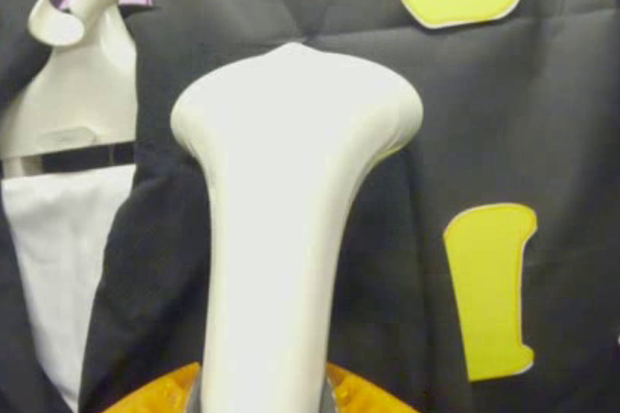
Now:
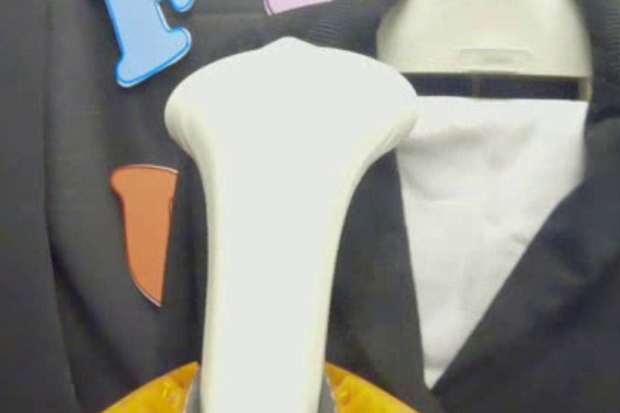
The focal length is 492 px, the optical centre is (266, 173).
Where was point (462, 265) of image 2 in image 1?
[62, 319]
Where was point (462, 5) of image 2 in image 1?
[61, 86]
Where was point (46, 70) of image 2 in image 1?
out of view
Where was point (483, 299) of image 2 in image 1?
[84, 347]
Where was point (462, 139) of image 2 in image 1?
[39, 214]
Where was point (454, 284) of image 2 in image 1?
[62, 334]
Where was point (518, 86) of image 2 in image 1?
[89, 158]
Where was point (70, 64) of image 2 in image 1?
out of view
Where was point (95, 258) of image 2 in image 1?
out of view
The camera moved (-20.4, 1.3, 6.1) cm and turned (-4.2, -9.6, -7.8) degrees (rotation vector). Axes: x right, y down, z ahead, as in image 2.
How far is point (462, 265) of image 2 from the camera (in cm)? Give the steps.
Match in image 1: (62, 319)
Lens distortion: too large to triangulate
Depth by eye ≈ 25.4 cm
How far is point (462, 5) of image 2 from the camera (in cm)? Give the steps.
Match in image 1: (61, 86)
Lens distortion: too large to triangulate
Depth by eye ≈ 26.6 cm
